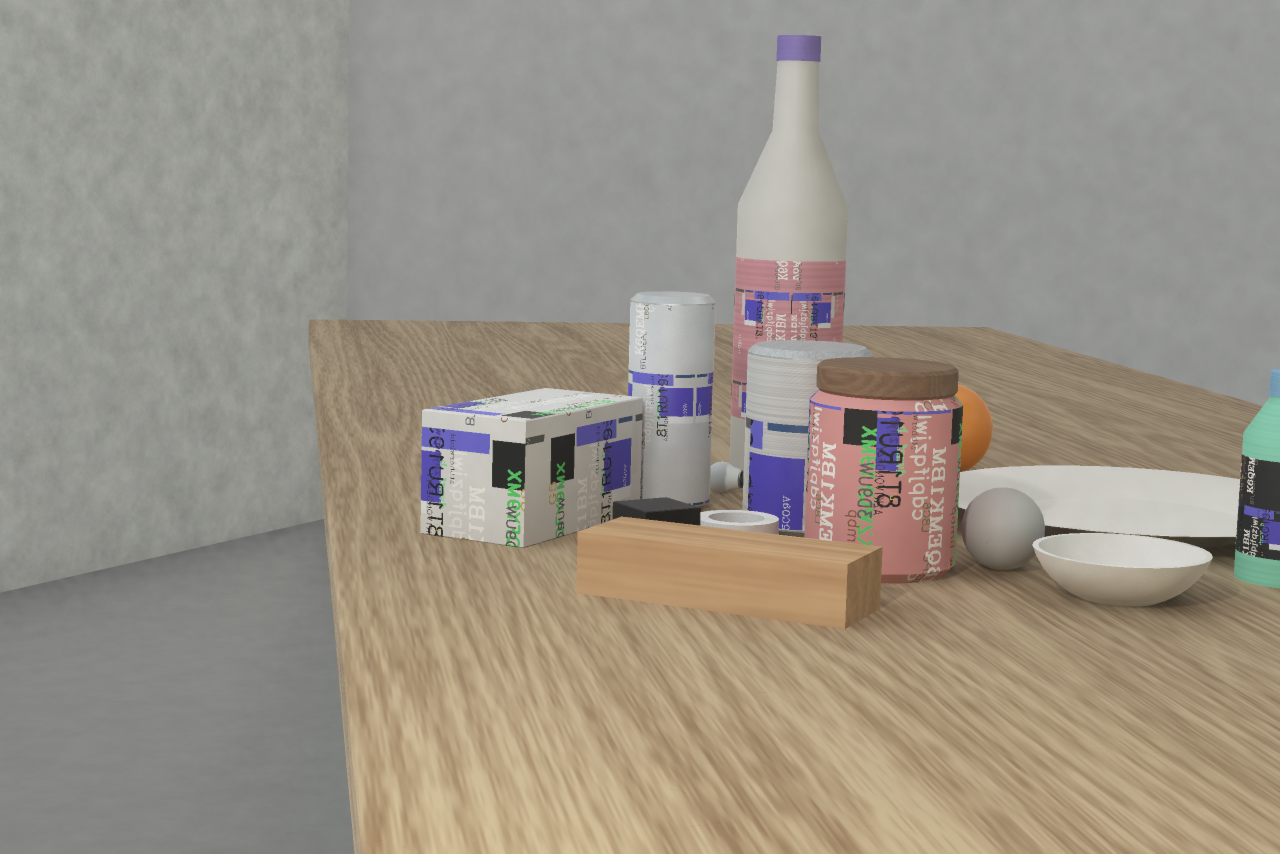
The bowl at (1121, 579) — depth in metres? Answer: 1.03 meters
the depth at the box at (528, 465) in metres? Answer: 1.15 meters
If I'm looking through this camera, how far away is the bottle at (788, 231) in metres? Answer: 1.38 meters
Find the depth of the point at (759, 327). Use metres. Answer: 1.40 meters
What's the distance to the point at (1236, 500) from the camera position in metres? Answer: 1.32 meters
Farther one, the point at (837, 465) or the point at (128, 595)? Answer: The point at (128, 595)
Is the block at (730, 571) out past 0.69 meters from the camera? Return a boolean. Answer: True
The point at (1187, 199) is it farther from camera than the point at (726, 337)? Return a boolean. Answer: True
